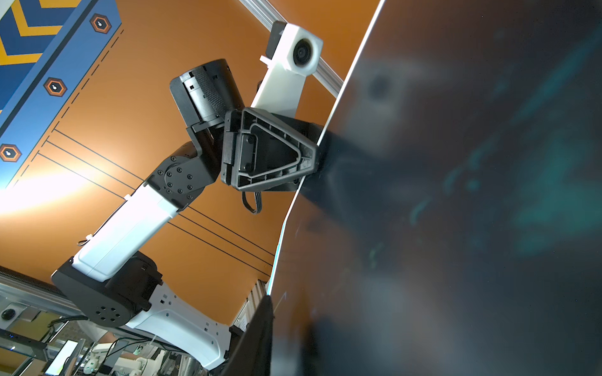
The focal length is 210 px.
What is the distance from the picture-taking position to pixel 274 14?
2.171ft

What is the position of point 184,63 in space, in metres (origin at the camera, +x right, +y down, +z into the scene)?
(-0.352, -0.350, 0.624)

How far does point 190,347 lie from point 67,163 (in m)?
0.584

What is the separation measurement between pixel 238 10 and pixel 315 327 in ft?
2.716

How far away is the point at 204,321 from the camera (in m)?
0.422

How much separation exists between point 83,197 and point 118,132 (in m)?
0.201

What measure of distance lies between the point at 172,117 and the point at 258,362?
0.733 meters

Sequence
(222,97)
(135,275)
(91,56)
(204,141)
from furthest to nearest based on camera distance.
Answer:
(91,56)
(135,275)
(204,141)
(222,97)

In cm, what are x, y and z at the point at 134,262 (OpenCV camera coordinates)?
(-28.3, 11.8, 35.3)

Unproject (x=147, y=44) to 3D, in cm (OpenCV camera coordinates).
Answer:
(-43.8, -38.0, 58.5)

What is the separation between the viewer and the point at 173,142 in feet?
2.127

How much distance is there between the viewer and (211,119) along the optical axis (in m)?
0.237

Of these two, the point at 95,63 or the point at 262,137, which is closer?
the point at 262,137

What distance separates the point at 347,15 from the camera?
0.534m

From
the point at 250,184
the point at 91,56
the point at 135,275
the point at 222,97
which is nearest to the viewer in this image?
the point at 250,184

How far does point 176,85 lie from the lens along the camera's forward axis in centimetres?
22.7

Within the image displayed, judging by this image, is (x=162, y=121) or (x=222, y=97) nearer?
(x=222, y=97)

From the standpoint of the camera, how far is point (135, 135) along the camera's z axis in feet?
2.002

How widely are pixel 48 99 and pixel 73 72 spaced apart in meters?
0.089

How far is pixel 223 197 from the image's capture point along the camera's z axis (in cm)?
72.4

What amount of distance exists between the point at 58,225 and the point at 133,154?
27.5 cm

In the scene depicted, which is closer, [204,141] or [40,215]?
[204,141]

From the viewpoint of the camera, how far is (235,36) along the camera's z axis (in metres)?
0.661
